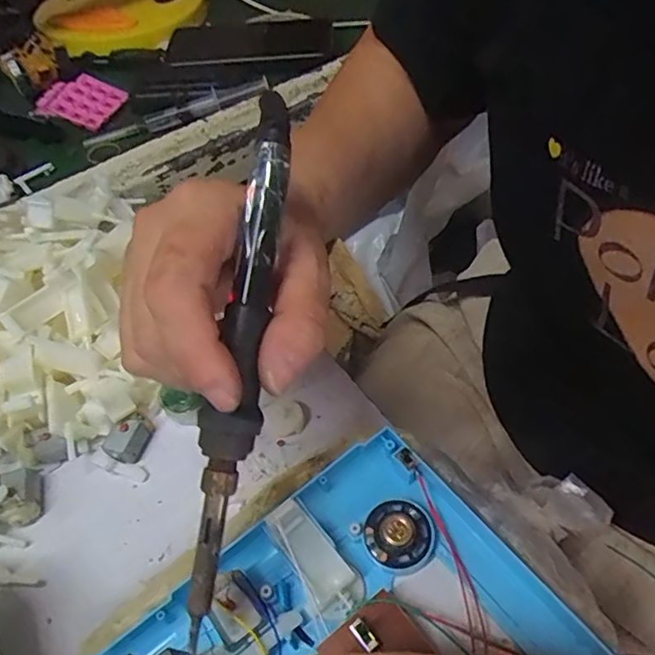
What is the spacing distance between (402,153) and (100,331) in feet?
0.71

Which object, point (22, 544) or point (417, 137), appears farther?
point (417, 137)

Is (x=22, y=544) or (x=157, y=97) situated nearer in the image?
(x=22, y=544)

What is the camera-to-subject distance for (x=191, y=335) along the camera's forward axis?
17.2cm

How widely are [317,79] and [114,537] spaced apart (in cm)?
42.8

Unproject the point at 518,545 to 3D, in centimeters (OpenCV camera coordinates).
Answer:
(7.9, 9.0, 22.6)

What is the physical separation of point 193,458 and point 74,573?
0.262 ft

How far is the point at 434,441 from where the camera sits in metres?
0.36

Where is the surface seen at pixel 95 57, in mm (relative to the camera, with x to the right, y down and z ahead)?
(-251, -291, 597)

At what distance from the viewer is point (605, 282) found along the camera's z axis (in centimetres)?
21.8

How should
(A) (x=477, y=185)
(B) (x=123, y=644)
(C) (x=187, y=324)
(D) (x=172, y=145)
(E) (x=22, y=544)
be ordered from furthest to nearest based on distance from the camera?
1. (A) (x=477, y=185)
2. (D) (x=172, y=145)
3. (E) (x=22, y=544)
4. (B) (x=123, y=644)
5. (C) (x=187, y=324)

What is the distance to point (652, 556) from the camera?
0.997 feet

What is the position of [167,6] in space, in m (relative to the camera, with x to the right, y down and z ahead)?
(-0.188, -0.376, 0.650)

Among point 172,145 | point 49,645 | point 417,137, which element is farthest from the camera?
point 172,145

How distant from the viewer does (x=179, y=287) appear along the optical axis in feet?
0.56

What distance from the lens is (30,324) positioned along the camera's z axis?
12.65 inches

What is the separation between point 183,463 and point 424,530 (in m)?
0.14

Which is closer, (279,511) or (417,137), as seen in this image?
(279,511)

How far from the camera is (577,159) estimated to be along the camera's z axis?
0.630ft

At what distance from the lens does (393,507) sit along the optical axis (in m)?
0.24

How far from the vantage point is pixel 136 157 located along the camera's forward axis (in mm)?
464

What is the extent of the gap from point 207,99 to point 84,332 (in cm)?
29.0

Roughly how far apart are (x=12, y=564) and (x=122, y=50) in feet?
1.78
